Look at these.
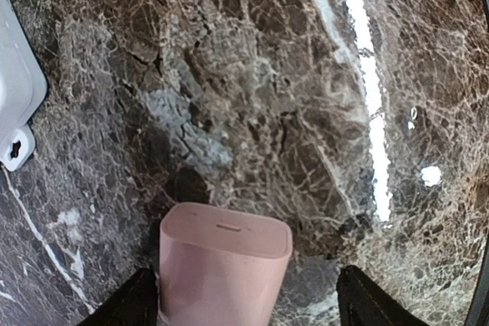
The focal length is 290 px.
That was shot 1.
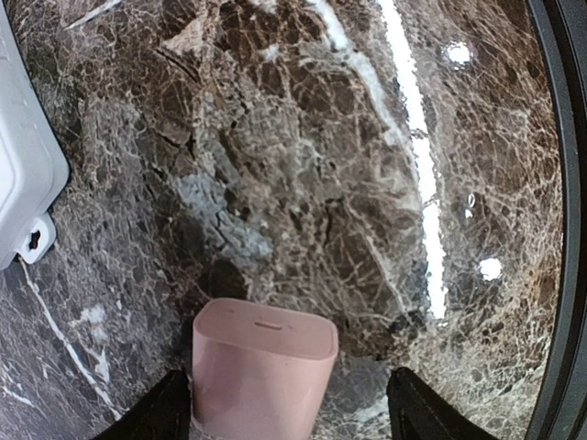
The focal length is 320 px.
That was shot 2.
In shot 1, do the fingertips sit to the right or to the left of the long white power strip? right
